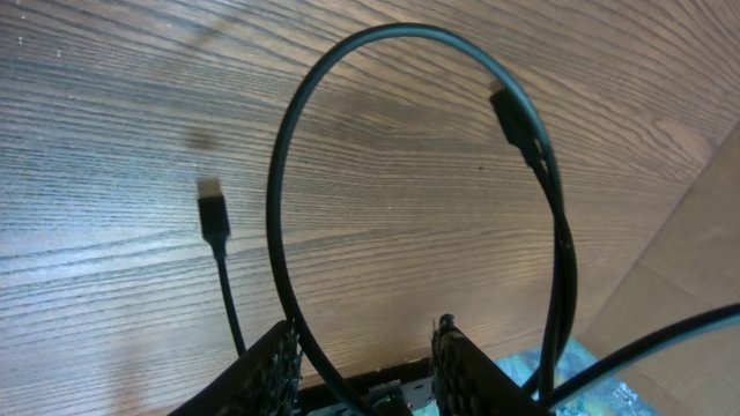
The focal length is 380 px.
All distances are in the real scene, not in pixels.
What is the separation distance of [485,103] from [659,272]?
1.978 ft

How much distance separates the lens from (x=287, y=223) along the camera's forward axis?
0.916 feet

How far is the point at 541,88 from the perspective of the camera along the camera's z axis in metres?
0.334

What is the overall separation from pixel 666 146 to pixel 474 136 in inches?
14.89

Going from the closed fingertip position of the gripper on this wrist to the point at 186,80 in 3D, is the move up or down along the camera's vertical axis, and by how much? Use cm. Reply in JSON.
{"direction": "up", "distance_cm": 10.2}

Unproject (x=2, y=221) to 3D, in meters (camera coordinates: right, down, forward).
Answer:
(-0.190, 0.007, 0.192)

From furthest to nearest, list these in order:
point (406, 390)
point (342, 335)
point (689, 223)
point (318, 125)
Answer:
1. point (689, 223)
2. point (406, 390)
3. point (342, 335)
4. point (318, 125)

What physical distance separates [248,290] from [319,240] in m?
0.068

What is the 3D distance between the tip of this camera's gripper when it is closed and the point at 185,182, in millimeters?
179

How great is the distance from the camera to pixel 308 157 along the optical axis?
258 millimetres

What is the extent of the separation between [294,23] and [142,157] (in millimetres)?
113

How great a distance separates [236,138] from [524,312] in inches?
20.34

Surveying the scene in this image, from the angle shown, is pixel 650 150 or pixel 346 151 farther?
pixel 650 150

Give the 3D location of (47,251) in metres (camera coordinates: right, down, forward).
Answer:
(-0.182, 0.024, 0.209)

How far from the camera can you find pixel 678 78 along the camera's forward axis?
1.446 ft

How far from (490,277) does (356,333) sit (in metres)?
0.187

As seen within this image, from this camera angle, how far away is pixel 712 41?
433mm

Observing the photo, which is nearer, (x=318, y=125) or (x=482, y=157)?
(x=318, y=125)

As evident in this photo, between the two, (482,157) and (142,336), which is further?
(482,157)

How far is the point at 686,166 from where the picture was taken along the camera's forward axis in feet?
1.953

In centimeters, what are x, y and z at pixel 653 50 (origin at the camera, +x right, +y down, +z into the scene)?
(29.4, -16.5, 38.7)

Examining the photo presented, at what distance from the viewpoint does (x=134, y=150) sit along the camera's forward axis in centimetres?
20.4

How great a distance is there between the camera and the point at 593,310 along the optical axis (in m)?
0.738

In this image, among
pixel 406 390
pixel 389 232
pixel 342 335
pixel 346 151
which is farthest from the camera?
pixel 406 390

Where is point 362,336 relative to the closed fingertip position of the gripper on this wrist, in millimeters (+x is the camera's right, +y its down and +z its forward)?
(-9, 104, 307)

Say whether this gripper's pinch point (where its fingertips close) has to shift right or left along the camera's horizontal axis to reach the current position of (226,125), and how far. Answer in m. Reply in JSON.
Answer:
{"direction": "left", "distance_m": 0.085}

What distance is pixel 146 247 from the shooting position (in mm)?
236
